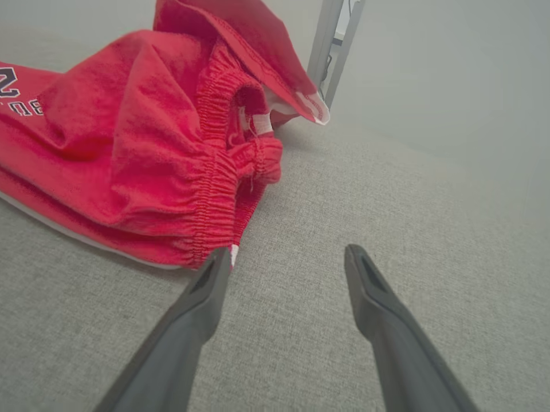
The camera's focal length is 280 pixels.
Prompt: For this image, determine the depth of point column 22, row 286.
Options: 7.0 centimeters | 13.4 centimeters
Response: 13.4 centimeters

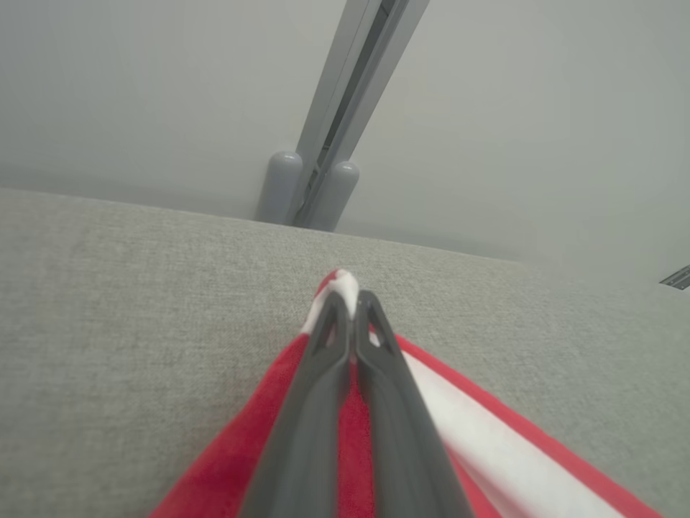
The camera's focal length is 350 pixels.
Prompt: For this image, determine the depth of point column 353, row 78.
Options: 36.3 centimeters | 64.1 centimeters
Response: 36.3 centimeters

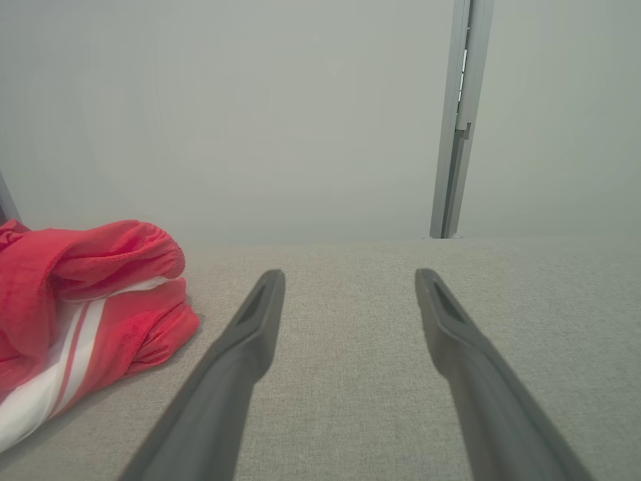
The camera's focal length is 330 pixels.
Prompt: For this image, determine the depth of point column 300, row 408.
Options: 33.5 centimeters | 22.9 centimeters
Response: 22.9 centimeters

